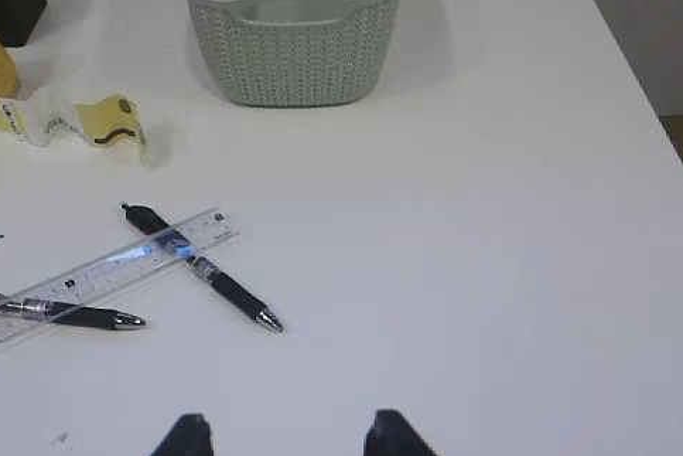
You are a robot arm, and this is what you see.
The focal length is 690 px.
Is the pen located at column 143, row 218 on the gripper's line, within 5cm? No.
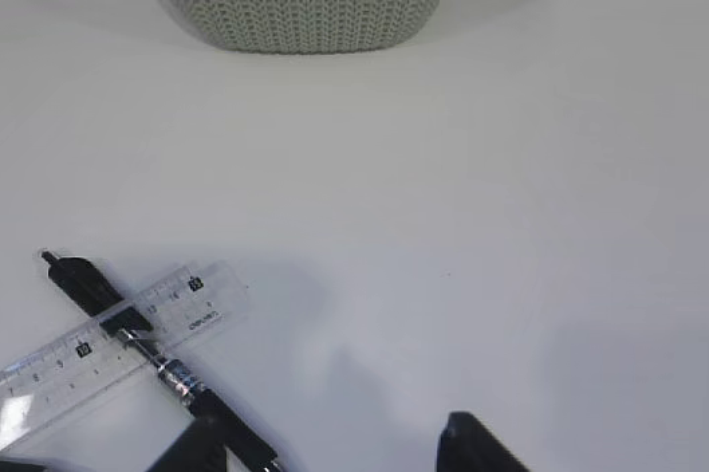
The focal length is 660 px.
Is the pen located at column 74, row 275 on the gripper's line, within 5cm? No.
